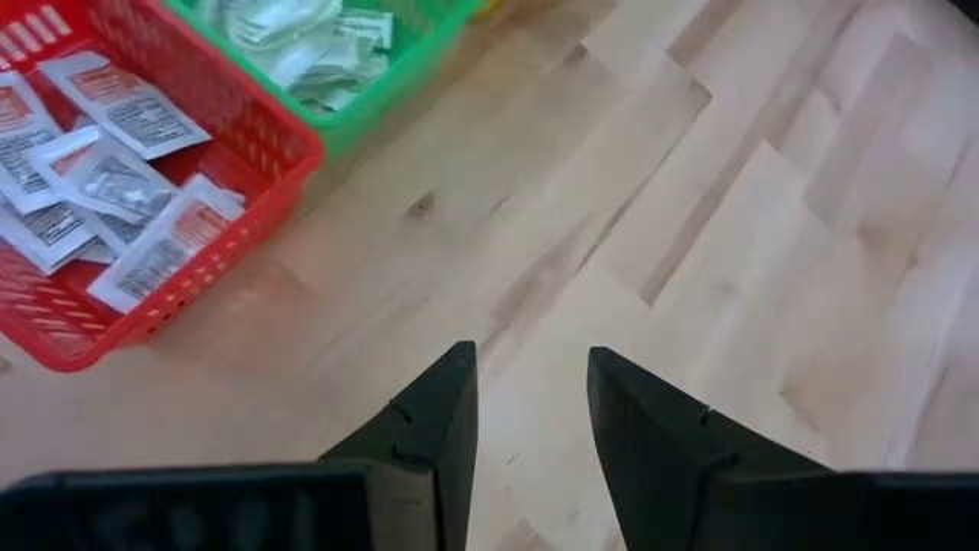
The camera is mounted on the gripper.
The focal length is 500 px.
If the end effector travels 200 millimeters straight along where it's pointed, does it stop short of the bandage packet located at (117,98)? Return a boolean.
False
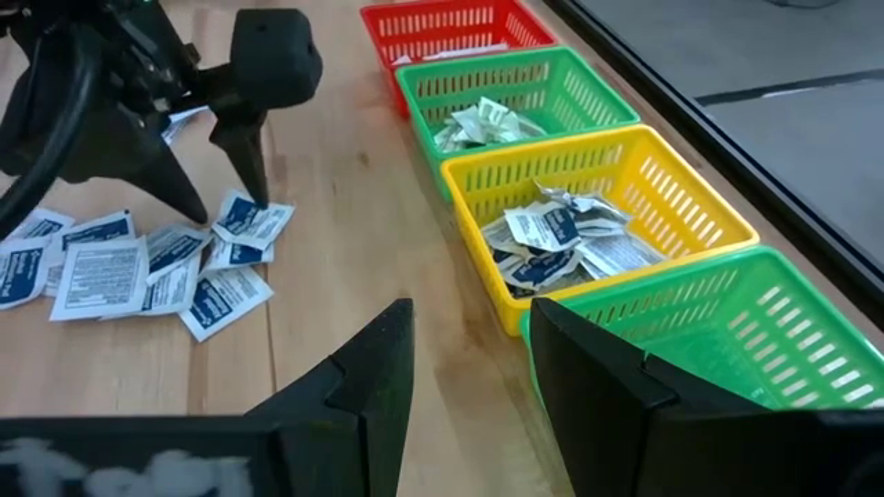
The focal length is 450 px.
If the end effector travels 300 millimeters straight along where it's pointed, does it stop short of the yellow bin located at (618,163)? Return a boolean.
False
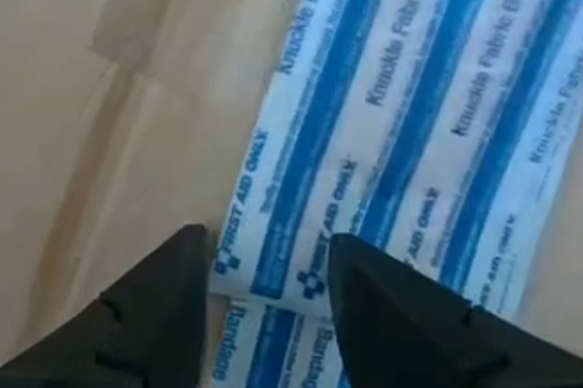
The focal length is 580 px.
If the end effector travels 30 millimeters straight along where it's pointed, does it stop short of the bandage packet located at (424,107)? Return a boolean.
False
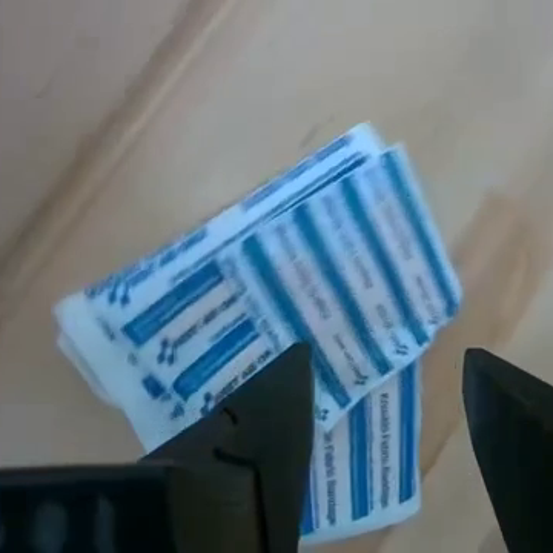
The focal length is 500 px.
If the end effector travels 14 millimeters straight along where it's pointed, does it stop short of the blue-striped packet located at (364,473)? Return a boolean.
True
